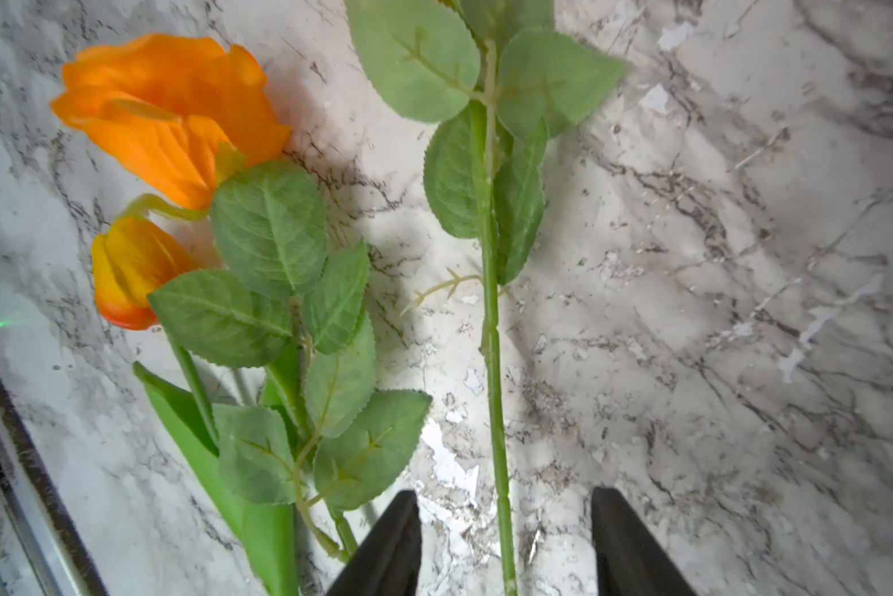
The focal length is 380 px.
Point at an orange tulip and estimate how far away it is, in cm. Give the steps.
Location: (165, 99)
Edge pixels: (128, 169), (219, 45)
Apparent size = sqrt((219 - 128)^2 + (169 - 45)^2) = 154 px
Real size: about 5.3 cm
Depth = focal length * real size / apparent size = 380 * 5.3 / 154 = 13.1 cm
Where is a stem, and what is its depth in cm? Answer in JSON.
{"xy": [484, 137], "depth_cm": 12.4}
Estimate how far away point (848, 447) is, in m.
0.126
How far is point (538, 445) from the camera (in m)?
0.146
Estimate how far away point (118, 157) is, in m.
0.134
